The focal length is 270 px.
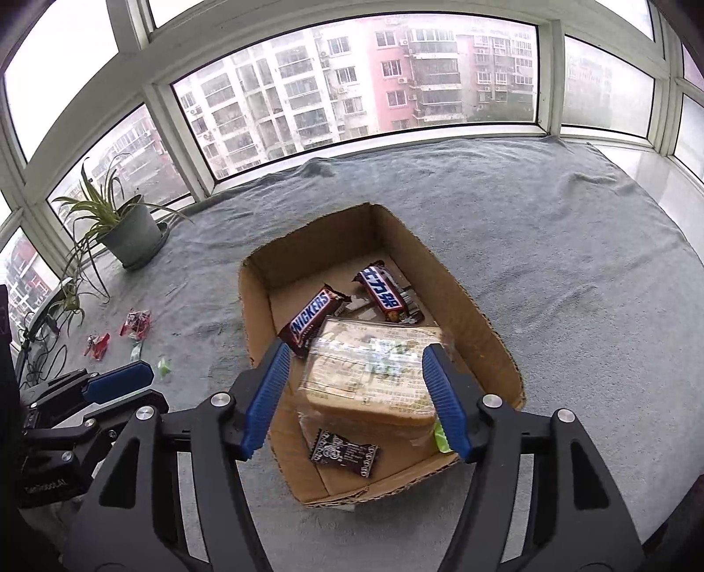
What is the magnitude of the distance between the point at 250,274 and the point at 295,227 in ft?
0.485

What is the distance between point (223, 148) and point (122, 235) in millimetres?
301

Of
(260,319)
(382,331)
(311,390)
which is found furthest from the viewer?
(260,319)

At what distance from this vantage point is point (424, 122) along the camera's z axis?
0.531 metres

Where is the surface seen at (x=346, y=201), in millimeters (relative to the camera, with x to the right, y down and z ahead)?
(-12, -124, 429)

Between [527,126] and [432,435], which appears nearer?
[432,435]

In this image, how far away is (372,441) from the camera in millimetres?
190

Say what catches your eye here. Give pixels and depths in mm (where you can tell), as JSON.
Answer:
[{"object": "cardboard box", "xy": [484, 326], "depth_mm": 181}, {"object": "black snack packet", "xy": [344, 453], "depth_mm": 179}, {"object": "red packet", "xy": [137, 324], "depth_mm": 314}, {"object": "potted plant", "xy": [132, 233], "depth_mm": 420}, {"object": "wrapped bread pack", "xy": [370, 374], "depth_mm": 194}, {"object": "green packet", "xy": [440, 434]}]

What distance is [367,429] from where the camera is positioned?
0.192m

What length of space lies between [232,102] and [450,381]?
622 millimetres

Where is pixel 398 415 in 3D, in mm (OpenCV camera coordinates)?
(32, 96, 171)

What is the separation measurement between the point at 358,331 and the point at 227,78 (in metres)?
0.561

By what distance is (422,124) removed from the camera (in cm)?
53.4

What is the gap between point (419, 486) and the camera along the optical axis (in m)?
0.161

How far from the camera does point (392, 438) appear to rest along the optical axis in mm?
189

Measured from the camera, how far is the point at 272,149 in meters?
0.549

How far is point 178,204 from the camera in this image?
0.577 meters

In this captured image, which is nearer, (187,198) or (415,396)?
(415,396)
